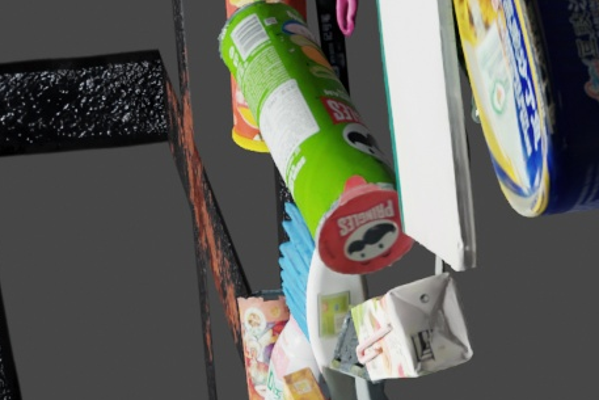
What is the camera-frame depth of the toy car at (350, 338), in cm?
85.5
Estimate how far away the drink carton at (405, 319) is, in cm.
73.4
